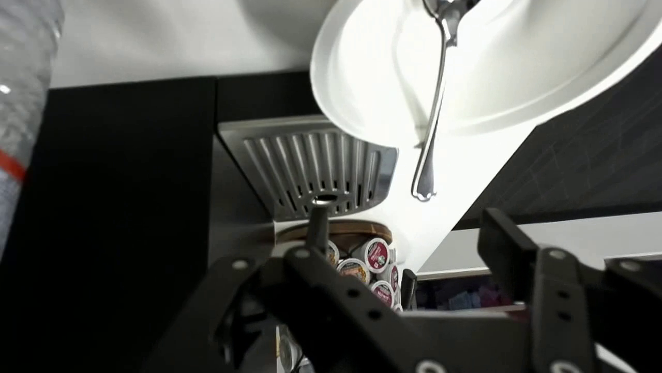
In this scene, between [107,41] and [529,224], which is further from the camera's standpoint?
[529,224]

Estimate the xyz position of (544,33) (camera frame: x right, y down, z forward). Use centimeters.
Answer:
(11.5, -8.4, 20.7)

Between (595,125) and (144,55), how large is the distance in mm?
2497

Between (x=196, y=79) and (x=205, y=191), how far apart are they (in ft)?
0.254

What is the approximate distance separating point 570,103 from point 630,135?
8.610 ft

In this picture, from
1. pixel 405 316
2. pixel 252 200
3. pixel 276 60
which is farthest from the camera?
pixel 252 200

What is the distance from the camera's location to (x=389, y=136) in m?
0.228

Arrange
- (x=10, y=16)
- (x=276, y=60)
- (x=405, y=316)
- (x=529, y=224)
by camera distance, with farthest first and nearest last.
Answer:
1. (x=529, y=224)
2. (x=276, y=60)
3. (x=10, y=16)
4. (x=405, y=316)

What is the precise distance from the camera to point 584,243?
3.451m

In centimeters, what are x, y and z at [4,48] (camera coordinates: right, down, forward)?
(-11.6, -4.9, 13.4)

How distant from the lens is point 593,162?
8.421ft

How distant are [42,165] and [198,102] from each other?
0.093 m

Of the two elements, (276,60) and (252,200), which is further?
(252,200)

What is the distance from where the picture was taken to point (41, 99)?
0.483ft

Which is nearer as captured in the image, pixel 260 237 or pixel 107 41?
pixel 107 41

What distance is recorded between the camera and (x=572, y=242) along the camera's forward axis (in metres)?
3.474

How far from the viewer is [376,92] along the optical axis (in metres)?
0.220

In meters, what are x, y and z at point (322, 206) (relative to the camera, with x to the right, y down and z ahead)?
(-0.011, 0.018, 0.363)

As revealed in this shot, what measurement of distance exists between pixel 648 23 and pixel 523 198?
3.281 meters

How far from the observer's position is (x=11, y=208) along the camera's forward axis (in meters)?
0.133

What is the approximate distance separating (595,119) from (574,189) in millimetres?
1106

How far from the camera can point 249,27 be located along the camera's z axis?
0.675 ft

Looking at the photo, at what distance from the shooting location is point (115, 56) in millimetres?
219
